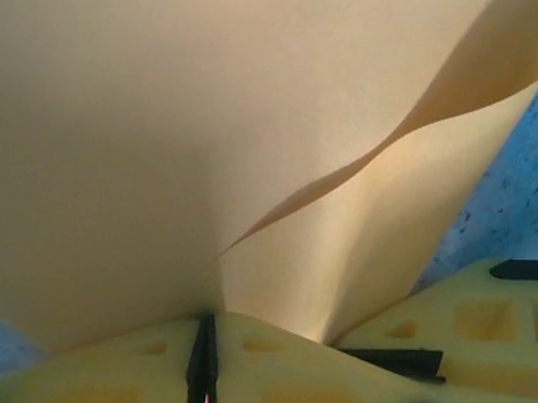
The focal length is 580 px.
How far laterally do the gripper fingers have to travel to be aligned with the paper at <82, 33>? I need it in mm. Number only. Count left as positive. 13
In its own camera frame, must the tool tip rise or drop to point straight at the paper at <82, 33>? up
